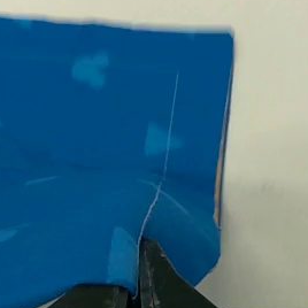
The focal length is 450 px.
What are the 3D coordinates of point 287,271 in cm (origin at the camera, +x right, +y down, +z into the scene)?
(9.6, 8.5, 32.3)

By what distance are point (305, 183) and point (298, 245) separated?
0.163 ft

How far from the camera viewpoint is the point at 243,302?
0.316m

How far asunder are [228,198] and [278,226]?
0.139 feet

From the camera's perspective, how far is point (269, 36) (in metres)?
0.411

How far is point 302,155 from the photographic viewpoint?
361 mm

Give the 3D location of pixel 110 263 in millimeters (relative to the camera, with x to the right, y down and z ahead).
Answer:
(-11, 28, 113)

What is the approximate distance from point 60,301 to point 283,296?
0.263 metres

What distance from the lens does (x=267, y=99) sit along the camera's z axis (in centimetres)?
38.4

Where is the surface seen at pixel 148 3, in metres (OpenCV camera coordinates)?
(-0.005, -0.140, 0.433)

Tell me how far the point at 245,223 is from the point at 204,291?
60 millimetres

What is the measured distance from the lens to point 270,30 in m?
0.414

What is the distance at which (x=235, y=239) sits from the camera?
1.099ft

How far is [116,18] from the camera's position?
0.428m

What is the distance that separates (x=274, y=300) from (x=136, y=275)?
0.790 ft

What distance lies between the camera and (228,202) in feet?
1.137

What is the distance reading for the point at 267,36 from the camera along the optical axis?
0.411m
